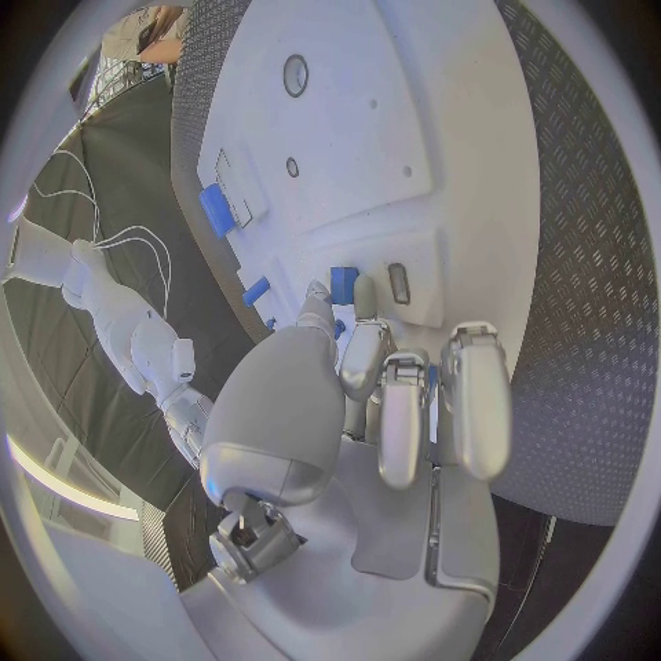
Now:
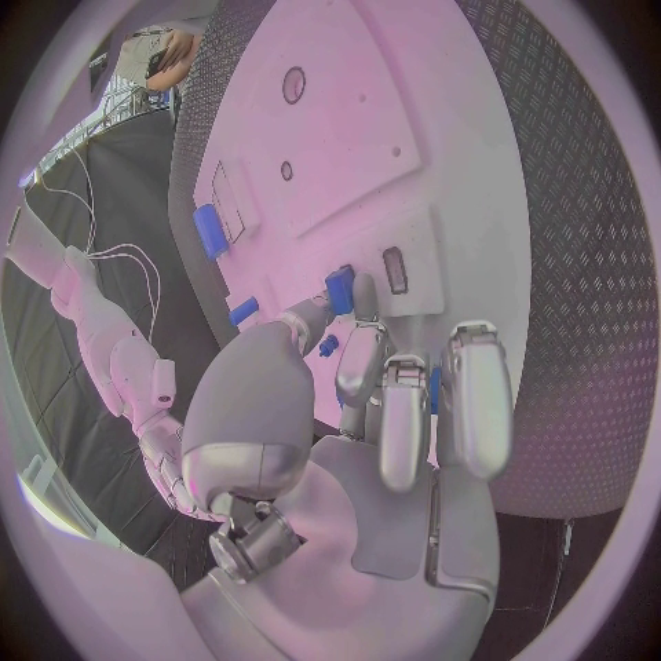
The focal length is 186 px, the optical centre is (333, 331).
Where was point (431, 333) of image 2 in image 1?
[430, 338]
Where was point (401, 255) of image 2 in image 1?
[405, 271]
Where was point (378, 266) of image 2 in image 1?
[381, 274]
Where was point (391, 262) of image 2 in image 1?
[396, 275]
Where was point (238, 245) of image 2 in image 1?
[247, 229]
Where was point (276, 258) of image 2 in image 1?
[285, 244]
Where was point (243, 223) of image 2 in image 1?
[250, 213]
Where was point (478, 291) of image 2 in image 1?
[476, 314]
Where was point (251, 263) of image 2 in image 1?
[260, 244]
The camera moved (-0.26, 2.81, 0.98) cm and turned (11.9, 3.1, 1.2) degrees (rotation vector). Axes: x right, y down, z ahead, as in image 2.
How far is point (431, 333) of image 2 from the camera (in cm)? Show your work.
Same point in image 1: (430, 338)
Lens distortion: too large to triangulate
Depth: about 11.8 cm
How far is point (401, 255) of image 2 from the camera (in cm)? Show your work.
Same point in image 1: (405, 271)
Lens distortion: too large to triangulate
Depth: about 10.0 cm
